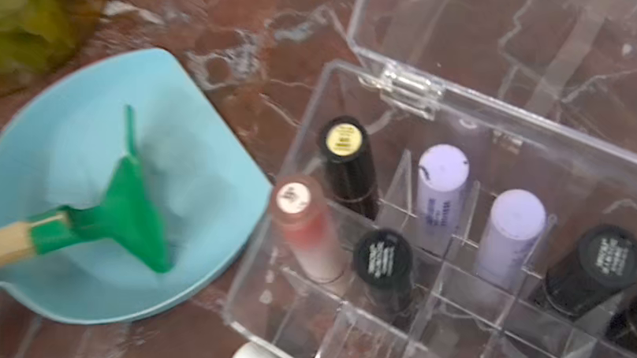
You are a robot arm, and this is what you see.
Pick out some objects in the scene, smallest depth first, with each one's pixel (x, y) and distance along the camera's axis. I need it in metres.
- pink lipstick tube: [298, 207], 0.174 m
- black lipstick tube: [383, 260], 0.180 m
- black lipstick tube: [344, 147], 0.194 m

